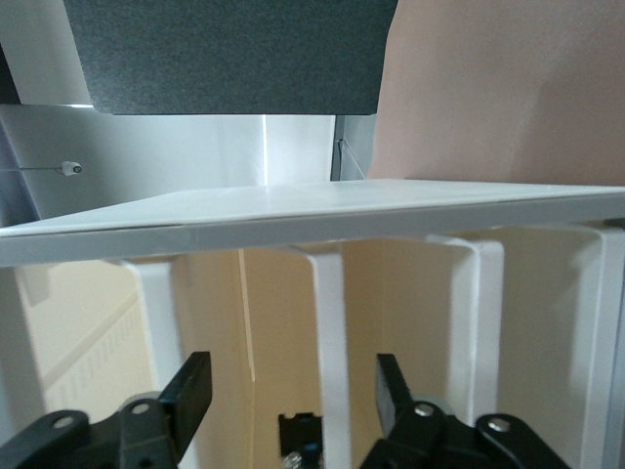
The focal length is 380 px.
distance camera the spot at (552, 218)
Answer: 6.2 inches
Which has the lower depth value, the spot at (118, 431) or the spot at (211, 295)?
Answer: the spot at (118, 431)
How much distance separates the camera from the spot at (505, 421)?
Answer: 4.1 inches
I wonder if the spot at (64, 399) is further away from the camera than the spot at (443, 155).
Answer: nope
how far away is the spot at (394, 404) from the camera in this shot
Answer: 4.7 inches
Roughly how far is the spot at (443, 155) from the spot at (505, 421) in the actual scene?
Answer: 12.5 inches
